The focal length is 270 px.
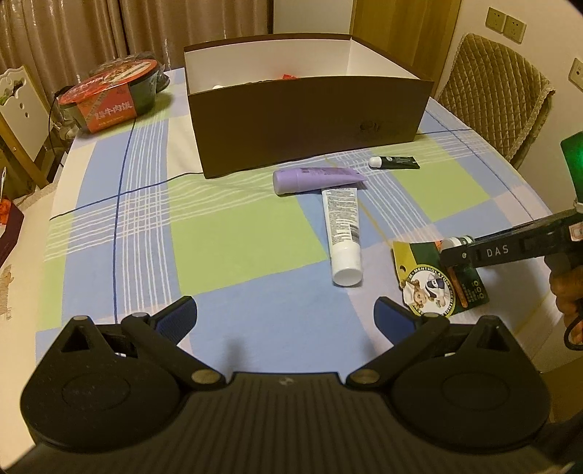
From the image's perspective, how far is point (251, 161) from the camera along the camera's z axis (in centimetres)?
33.4

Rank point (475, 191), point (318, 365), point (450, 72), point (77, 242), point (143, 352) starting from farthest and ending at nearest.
1. point (450, 72)
2. point (475, 191)
3. point (77, 242)
4. point (318, 365)
5. point (143, 352)

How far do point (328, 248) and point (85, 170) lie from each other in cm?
38.8

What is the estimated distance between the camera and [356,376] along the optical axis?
0.198 ft

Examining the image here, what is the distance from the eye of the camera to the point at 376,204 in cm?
31.2

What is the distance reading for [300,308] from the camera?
0.763 ft

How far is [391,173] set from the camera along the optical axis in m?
0.349

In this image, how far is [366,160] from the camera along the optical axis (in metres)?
0.362

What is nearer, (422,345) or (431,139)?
(422,345)

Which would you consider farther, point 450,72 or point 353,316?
point 450,72

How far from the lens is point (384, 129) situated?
0.363m

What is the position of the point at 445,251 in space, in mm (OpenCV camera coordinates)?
(154, 17, 232)

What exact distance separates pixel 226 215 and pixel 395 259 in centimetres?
18.6

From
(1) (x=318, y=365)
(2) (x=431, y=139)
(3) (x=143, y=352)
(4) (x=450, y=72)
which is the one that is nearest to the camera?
(3) (x=143, y=352)

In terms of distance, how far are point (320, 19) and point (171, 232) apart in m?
0.986

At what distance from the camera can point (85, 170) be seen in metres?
0.341

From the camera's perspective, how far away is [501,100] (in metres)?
0.619

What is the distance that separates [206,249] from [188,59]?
1.176 feet

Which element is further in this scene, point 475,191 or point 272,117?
point 475,191

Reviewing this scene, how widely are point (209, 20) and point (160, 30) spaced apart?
0.274 metres

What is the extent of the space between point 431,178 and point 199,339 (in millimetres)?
357

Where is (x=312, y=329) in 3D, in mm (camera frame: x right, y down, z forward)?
(23, 82, 221)

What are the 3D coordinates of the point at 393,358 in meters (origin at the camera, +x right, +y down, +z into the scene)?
(0.030, 0.036, 0.067)
